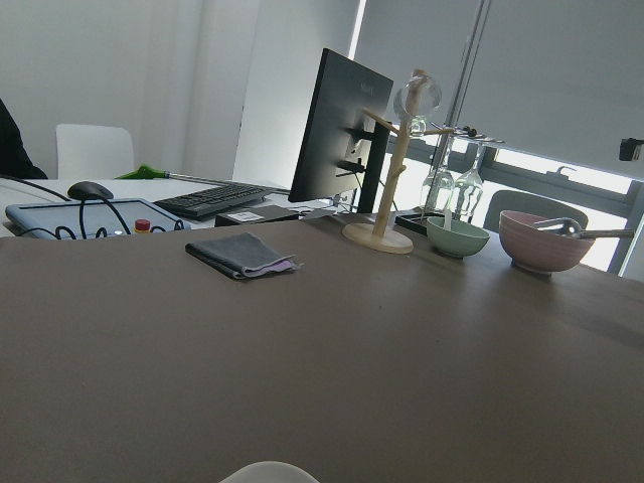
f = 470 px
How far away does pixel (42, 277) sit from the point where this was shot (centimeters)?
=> Looks like 52.1 cm.
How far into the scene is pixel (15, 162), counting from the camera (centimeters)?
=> Somewhere near 145.2 cm.
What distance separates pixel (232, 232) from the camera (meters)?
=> Its depth is about 0.803 m.
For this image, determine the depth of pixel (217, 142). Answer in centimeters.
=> 251.8 cm, roughly.
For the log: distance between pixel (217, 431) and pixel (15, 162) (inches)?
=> Somewhere around 57.5 in.
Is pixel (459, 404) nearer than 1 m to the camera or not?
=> Yes.
